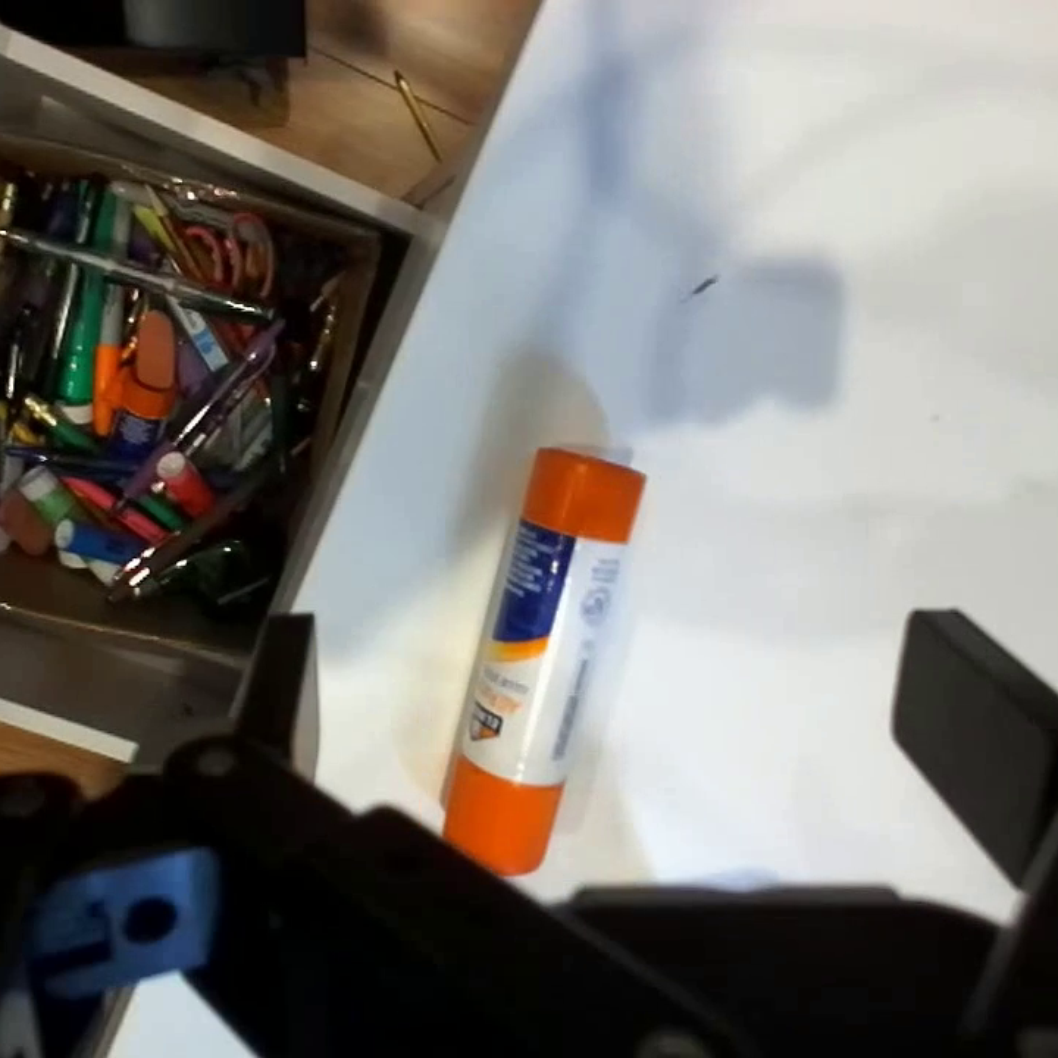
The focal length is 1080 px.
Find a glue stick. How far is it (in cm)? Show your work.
Position in the image: (538, 659)
Endpoints: (483, 646), (589, 677)
Size in pixels = √((589 − 483)² + (677 − 646)²) = 110 px
Real size ≈ 2.7 cm
Depth = focal length × real size ÷ size in pixels = 1080 × 2.7 ÷ 110 = 26.5 cm
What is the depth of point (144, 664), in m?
0.653
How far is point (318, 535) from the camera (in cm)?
30.2
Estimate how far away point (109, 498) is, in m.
0.605
